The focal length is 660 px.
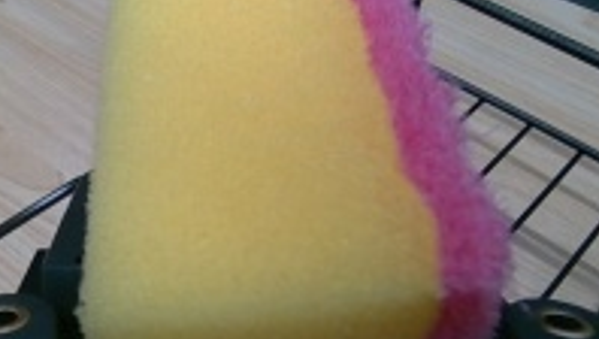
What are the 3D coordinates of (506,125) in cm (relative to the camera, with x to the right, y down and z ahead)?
(8.2, -1.7, 28.3)

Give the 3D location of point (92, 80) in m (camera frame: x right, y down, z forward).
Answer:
(-0.091, -0.039, 0.281)

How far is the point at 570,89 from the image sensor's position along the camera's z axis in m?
0.302

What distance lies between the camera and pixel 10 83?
27.5 cm

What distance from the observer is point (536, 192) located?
26.2 centimetres

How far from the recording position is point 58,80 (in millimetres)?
279

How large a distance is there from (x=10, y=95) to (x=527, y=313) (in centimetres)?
24.7

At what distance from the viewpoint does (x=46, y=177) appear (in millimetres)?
243

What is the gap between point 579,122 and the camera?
288 millimetres

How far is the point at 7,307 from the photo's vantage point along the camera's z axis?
2.85 inches

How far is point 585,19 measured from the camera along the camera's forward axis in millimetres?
335

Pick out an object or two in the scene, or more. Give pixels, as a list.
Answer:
- yellow sponge [261, 207]
